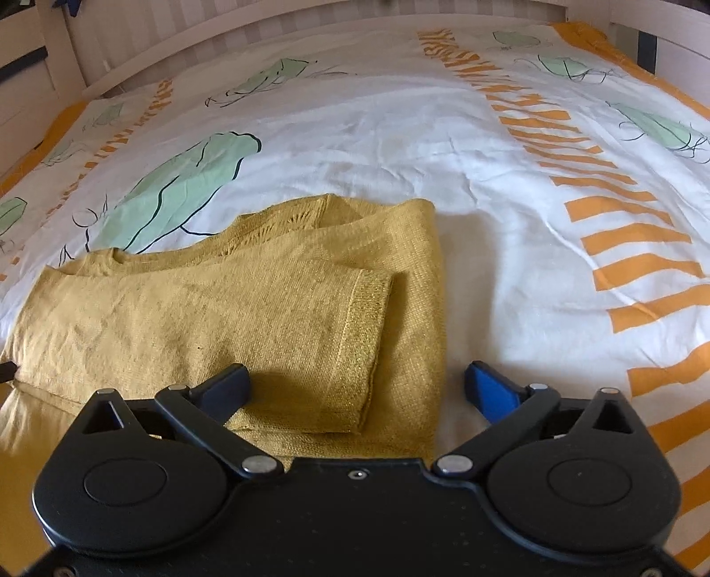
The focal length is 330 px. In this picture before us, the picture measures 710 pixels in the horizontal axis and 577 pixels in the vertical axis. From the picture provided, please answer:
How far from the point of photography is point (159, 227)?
279mm

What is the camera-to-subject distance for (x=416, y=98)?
13.72 inches

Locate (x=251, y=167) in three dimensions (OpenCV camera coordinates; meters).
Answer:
(-0.108, -0.124, 0.302)

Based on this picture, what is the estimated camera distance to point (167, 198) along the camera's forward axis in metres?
0.313

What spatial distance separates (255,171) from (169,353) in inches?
7.91

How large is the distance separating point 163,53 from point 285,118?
0.913m

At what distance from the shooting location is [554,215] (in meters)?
0.179

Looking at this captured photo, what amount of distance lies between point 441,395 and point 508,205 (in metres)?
0.141

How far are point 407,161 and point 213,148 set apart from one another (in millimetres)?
284

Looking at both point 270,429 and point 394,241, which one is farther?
point 394,241

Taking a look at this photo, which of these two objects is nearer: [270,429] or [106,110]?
[270,429]

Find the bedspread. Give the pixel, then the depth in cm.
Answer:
(488, 177), 22.3 cm

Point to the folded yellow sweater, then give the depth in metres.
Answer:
(221,320), 0.162 metres

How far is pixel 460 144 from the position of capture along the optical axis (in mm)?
261

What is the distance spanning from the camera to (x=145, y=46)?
0.753 meters

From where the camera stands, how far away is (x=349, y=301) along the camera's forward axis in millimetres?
153

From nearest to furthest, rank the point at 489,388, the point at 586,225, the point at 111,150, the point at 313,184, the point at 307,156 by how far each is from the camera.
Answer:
the point at 489,388 → the point at 586,225 → the point at 313,184 → the point at 307,156 → the point at 111,150

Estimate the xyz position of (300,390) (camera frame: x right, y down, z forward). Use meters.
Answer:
(-0.024, 0.040, 0.128)

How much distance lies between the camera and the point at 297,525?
0.042 meters
